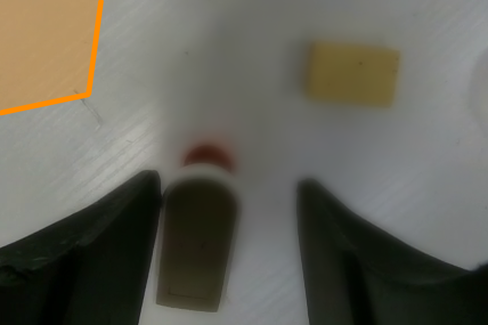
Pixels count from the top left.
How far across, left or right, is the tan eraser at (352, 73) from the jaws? Right: 4.6cm.
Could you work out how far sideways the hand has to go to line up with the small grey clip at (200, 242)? Left: 0.9cm.
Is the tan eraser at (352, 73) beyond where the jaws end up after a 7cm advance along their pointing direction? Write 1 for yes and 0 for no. 0
